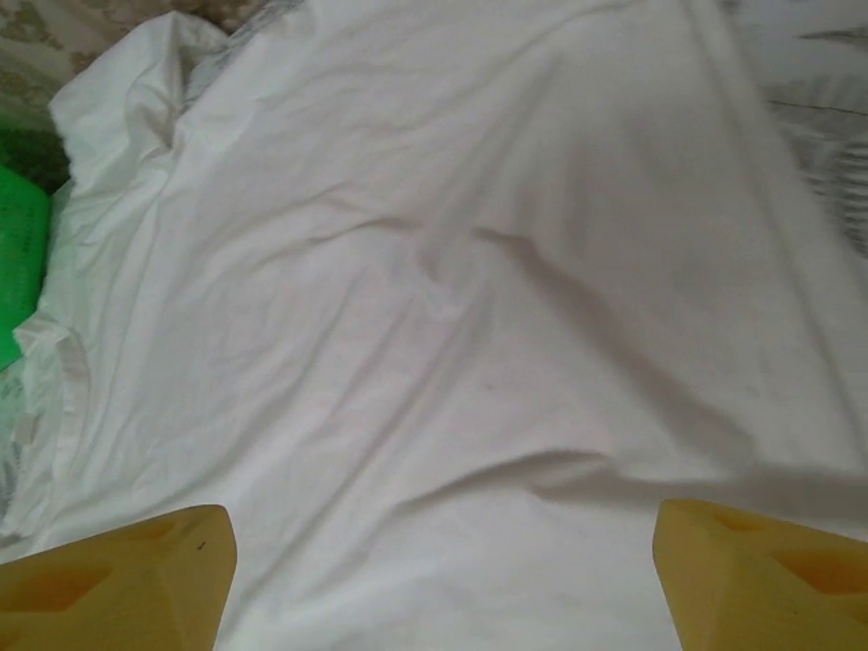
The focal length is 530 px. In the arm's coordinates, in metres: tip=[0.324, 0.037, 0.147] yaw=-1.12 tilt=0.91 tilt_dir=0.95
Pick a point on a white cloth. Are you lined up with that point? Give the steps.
White cloth: at (478, 281)
Spot straight below the gripper: (625, 511)
Offset right in the picture ≈ -0.057 m
Offset up in the picture ≈ 0.108 m
Picture right, in the arm's axes = (cos(yaw), sin(yaw)) = (cos(-1.12), sin(-1.12)) = (0.436, -0.900)
Picture up, in the arm's axes = (-sin(yaw), cos(yaw)) = (0.900, 0.436)
Move = offset right * picture right + offset up * picture up = -0.057 * (0.436, -0.900) + 0.108 * (0.900, 0.436) = (0.072, 0.098) m
Goal = tip + move = (0.324, 0.037) + (0.072, 0.098) = (0.396, 0.135) m
Distance to move = sqrt(0.072^2 + 0.098^2) = 0.122 m
Lined up (within 0.02 m)? 0.122 >= 0.02, so no
